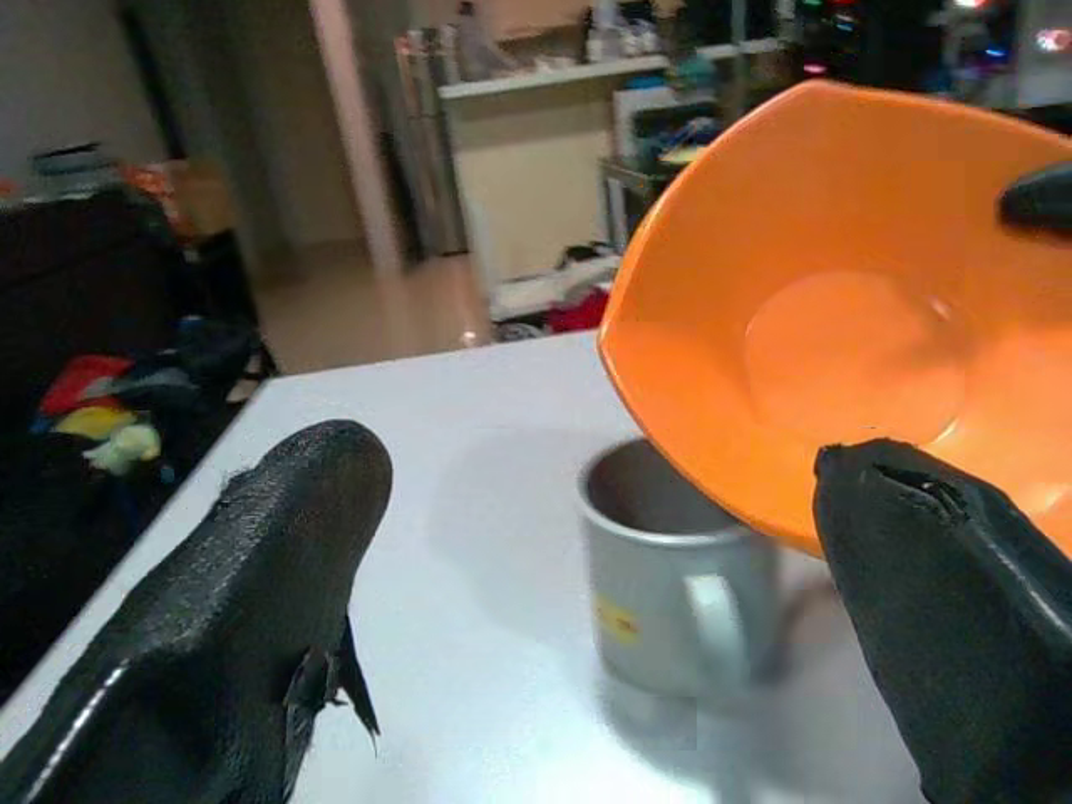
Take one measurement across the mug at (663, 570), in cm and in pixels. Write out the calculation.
Real span ~ 7.6 cm
Opposite edges: (590, 579), (783, 557)
Apparent span = sqrt((783 - 590)**2 + (579 - 557)**2) = 194 px
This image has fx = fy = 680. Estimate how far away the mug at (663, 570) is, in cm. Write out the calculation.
Distance = focal length * real span / apparent span = 680 * 7.6 / 194 = 26.6 cm
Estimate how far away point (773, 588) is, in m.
0.271
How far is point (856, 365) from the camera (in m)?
0.266
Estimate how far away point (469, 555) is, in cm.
38.5
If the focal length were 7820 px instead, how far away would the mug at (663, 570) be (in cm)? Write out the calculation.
Distance = focal length * real span / apparent span = 7820 * 7.6 / 194 = 306.4 cm
